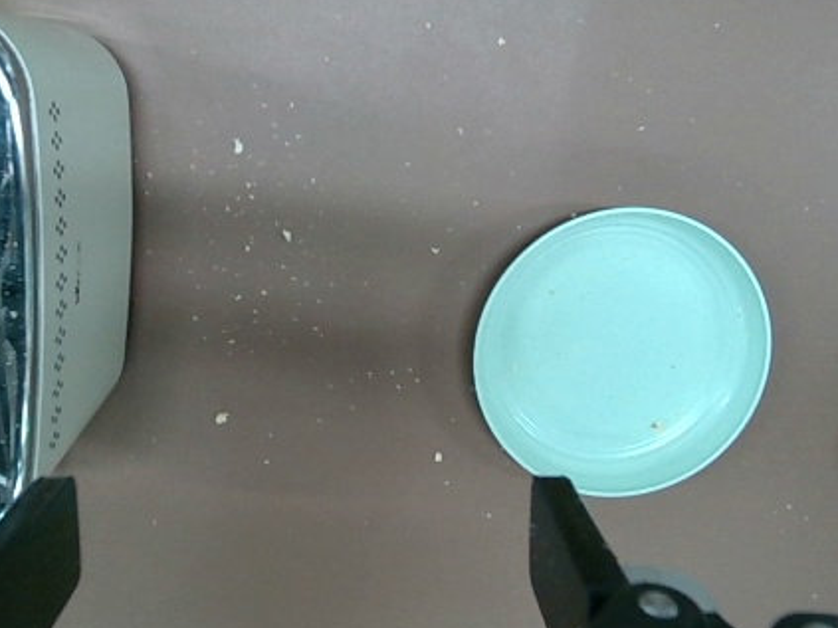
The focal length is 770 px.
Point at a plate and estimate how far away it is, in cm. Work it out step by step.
Pixel: (623, 333)
Edge pixels: (488, 419), (758, 284)
Size in pixels = √((758 - 488)² + (419 - 284)²) = 302 px
Physical size ≈ 19.9 cm
Distance from the camera = focal length · physical size / size in pixels = 770 · 19.9 / 302 = 50.7 cm
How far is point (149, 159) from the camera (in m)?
0.496
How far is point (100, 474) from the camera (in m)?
0.528
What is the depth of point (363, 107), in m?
0.496
